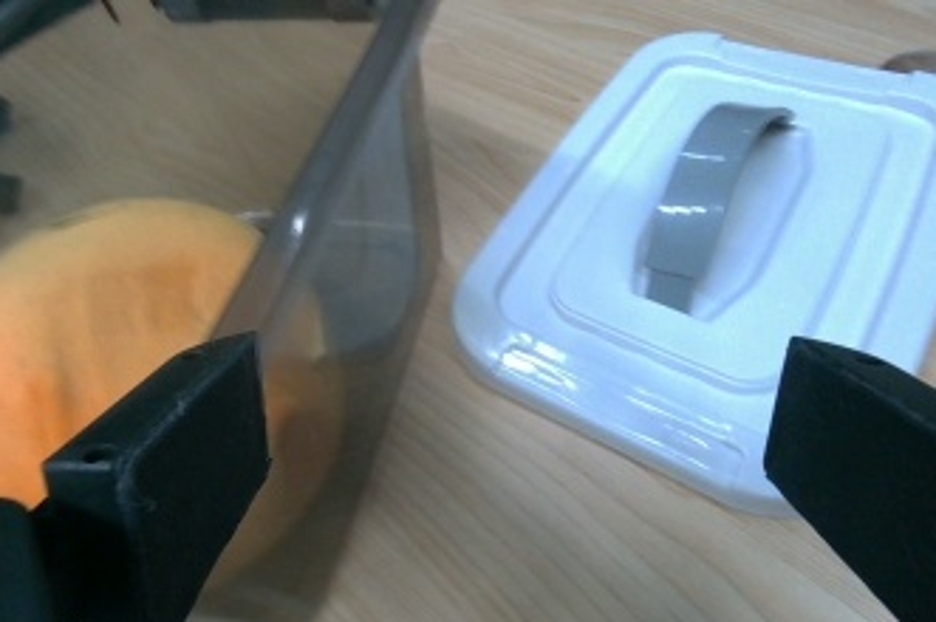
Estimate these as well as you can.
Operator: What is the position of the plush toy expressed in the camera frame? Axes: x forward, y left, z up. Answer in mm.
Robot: [164, 94, 12]
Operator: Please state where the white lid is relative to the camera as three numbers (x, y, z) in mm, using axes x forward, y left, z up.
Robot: [271, -177, 60]
